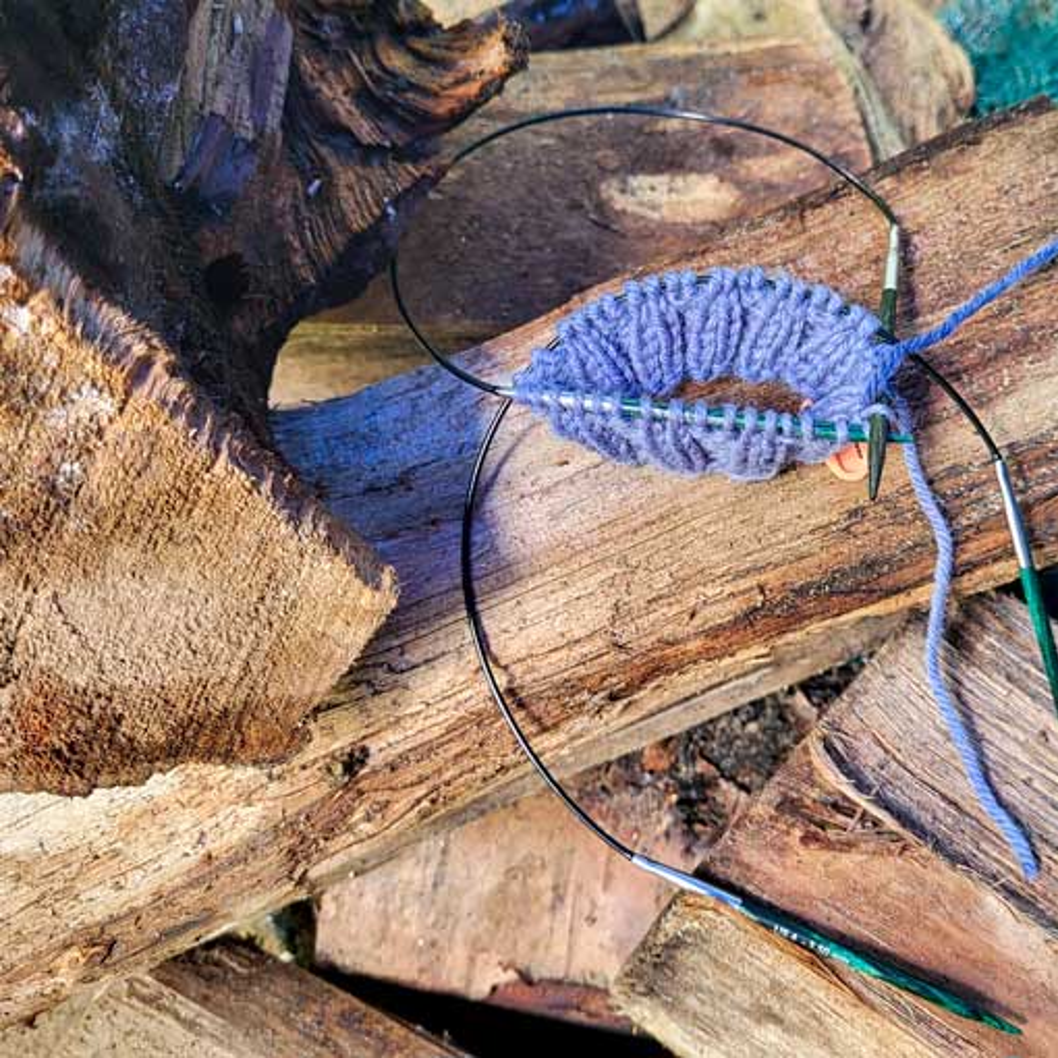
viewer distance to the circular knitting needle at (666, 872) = 46.0 centimeters
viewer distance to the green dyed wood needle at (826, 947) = 44.3 centimeters
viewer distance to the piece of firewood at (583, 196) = 59.1 centimeters
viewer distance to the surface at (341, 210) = 50.6 centimeters
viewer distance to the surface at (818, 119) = 60.5 centimeters
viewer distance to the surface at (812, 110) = 60.6 centimeters
